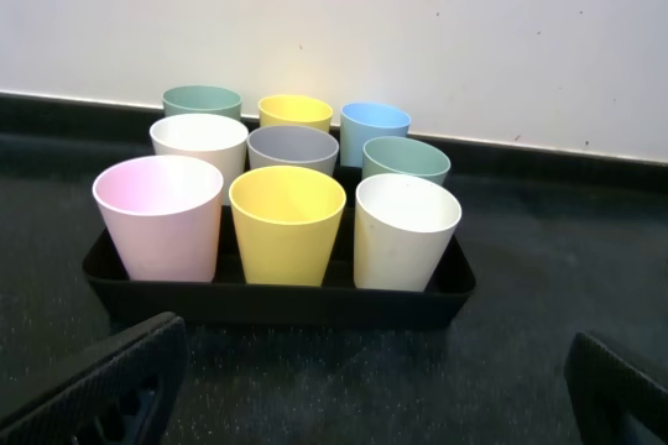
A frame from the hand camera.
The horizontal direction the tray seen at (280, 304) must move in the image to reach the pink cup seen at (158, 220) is left.
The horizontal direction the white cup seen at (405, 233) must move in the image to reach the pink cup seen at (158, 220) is left.
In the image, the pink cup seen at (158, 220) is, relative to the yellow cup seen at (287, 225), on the left.
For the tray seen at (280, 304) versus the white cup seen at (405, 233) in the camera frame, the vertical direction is down.
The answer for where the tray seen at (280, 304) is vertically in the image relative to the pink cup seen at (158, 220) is down.
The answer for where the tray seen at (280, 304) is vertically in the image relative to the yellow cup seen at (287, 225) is down.
